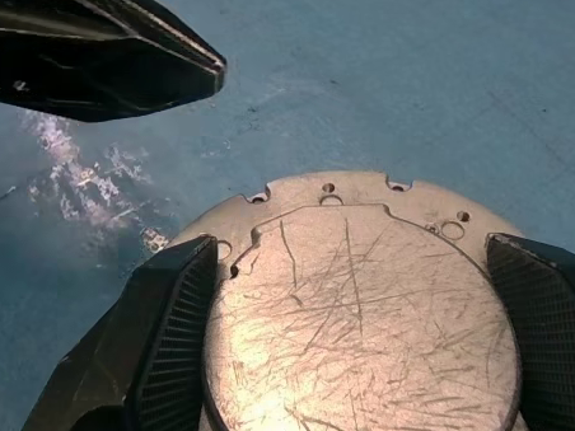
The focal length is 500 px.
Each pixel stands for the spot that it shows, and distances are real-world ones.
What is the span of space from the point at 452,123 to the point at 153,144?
12.1cm

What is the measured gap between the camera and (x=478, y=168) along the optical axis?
0.189 metres

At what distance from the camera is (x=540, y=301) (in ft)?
0.264

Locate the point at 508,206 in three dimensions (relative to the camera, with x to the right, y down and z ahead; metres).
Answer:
(0.078, -0.003, 0.177)

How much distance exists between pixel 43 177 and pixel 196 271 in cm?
12.5

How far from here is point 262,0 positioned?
0.861ft

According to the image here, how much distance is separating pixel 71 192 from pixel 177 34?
9.9 cm

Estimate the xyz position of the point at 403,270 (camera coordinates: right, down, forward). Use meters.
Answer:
(0.022, 0.010, 0.095)

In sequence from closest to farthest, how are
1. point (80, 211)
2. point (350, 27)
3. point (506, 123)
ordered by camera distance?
point (80, 211)
point (506, 123)
point (350, 27)

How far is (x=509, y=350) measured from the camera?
3.32 inches

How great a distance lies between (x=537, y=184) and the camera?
0.184 metres

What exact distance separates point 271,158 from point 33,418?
5.53 inches

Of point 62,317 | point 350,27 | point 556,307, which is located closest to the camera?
point 556,307

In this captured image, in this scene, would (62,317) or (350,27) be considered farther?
(350,27)

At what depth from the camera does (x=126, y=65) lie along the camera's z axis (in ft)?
0.337

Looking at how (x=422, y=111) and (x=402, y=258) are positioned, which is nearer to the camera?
(x=402, y=258)

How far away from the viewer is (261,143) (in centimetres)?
19.7

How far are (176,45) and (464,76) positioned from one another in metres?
0.161

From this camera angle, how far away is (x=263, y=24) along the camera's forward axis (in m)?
0.248

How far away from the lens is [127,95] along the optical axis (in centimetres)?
10.8

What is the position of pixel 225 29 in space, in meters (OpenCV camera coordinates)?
(-0.030, -0.092, 0.246)

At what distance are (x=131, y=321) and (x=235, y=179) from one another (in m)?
0.115

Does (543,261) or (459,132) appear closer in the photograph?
(543,261)
